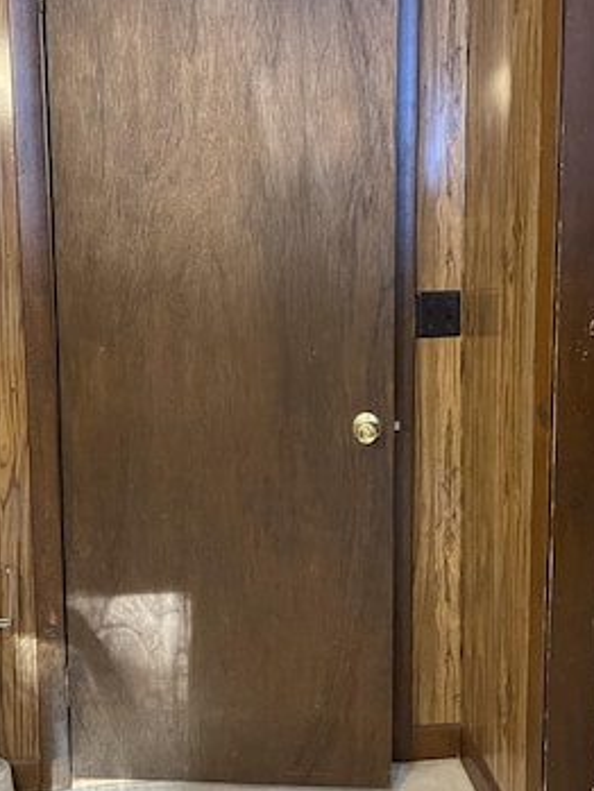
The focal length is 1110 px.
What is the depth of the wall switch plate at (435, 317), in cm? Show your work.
Edge pixels: (438, 290), (438, 339)
True span ≈ 10.8 cm
Span in the image = 339 - 290 = 49 px
Depth = focal length * true span / span in the image = 1110 * 10.8 / 49 = 244.7 cm
